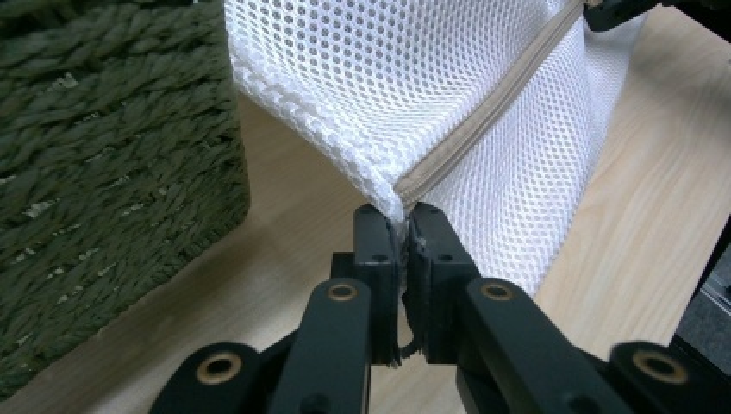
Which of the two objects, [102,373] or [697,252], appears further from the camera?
[697,252]

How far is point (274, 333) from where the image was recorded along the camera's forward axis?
0.469ft

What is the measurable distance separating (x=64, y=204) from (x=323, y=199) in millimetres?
105

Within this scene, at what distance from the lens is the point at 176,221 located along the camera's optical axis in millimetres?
121

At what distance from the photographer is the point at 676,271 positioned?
0.20 metres

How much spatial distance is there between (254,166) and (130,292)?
7.5 centimetres

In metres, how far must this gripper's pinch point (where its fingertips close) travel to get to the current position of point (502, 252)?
0.07

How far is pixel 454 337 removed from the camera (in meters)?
0.08

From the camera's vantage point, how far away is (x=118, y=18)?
2.60 inches

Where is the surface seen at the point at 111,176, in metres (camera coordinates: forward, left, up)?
(0.089, 0.061, 0.007)

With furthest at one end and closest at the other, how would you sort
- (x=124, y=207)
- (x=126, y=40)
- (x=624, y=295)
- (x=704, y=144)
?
(x=704, y=144)
(x=624, y=295)
(x=124, y=207)
(x=126, y=40)

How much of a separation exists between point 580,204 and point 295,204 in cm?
15.9

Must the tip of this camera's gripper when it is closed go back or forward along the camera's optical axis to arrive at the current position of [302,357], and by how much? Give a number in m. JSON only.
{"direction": "back", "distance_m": 0.061}

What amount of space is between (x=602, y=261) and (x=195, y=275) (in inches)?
7.77

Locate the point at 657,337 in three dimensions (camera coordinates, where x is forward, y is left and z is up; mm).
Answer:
(180, -142, -63)

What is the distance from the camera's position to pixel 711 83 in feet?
1.03

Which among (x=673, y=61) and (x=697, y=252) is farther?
(x=673, y=61)

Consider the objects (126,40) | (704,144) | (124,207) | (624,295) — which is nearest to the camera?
(126,40)

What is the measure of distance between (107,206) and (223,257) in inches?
2.45

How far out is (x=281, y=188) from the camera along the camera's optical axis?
0.574 feet

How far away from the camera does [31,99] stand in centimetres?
6.4

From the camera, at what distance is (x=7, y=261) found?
83 mm

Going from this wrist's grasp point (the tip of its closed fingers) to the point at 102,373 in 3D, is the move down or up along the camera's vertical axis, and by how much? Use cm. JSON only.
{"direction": "down", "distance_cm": 4.8}

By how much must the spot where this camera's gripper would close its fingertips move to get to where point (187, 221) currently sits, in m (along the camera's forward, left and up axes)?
(0.013, 0.070, 0.003)

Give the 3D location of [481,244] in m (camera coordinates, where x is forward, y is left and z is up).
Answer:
(0.157, -0.049, -0.015)

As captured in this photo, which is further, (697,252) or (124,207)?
(697,252)
